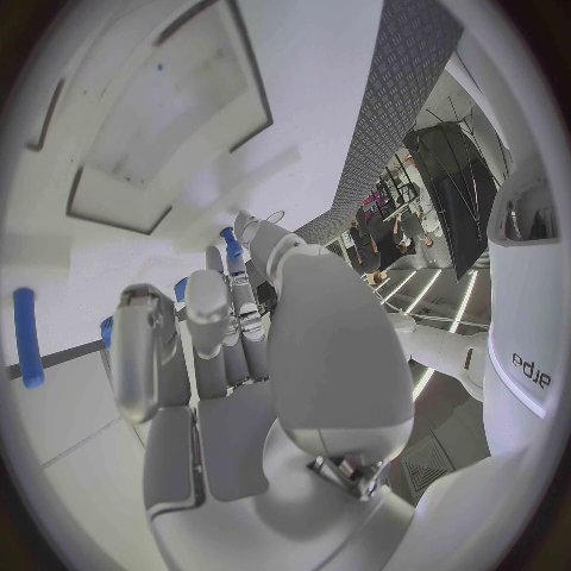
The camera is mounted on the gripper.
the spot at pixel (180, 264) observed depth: 5 inches
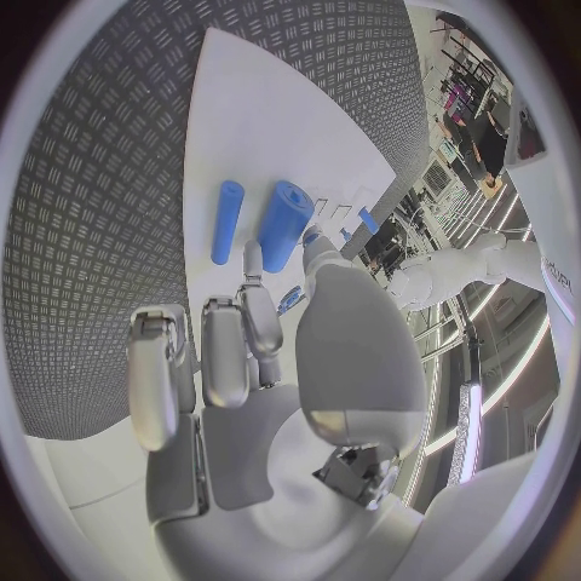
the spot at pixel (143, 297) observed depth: 4 inches
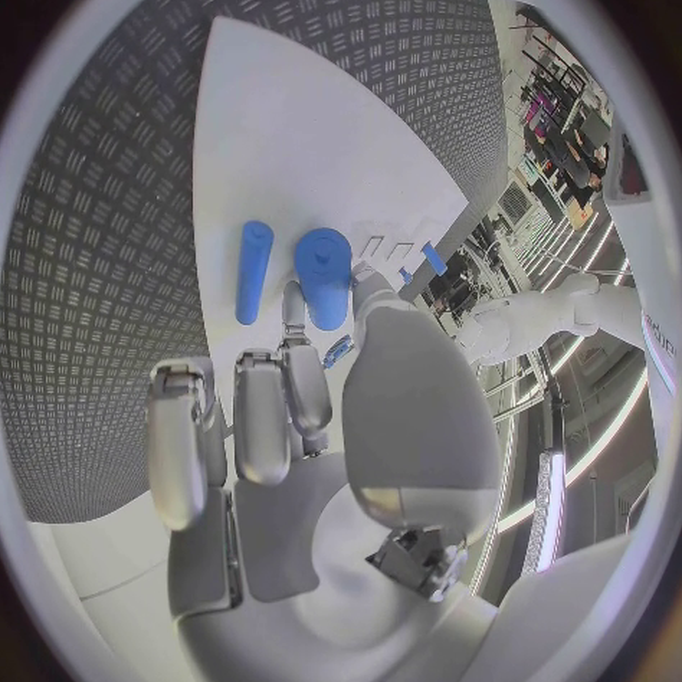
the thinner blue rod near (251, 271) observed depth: 3 inches
